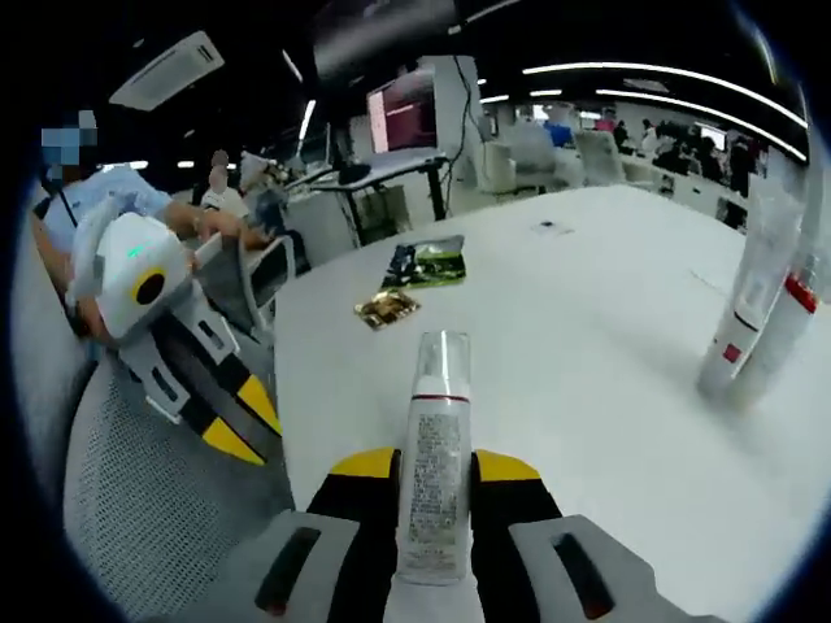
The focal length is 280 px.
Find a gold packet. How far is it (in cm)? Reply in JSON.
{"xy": [391, 305], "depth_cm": 33.0}
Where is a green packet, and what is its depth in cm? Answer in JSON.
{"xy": [429, 262], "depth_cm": 39.6}
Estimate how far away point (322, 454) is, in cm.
18.6
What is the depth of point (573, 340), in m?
0.24
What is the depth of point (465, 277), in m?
0.35
